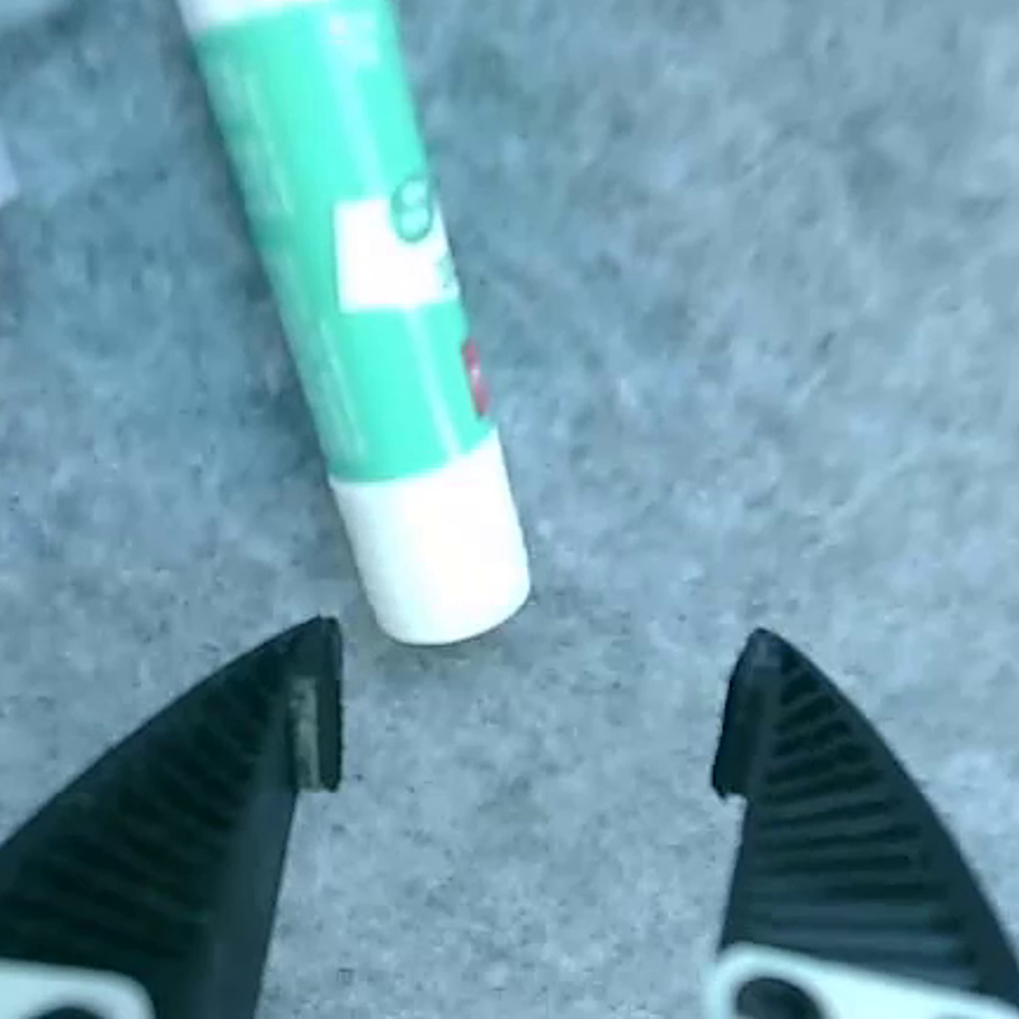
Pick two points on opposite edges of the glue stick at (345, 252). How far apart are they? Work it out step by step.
True size: about 2.0 cm
Edges: (268, 276), (444, 222)
Size in pixels = sqrt((444 - 268)^2 + (276 - 222)^2) = 184 px
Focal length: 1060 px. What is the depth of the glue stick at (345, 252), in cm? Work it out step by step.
Depth = focal length * true size / size in pixels = 1060 * 2.0 / 184 = 11.5 cm
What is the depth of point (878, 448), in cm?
13.1
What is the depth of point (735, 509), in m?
0.135
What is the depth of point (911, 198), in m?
0.119
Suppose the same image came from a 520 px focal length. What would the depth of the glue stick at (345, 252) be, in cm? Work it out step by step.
Depth = focal length * true size / size in pixels = 520 * 2.0 / 184 = 5.7 cm
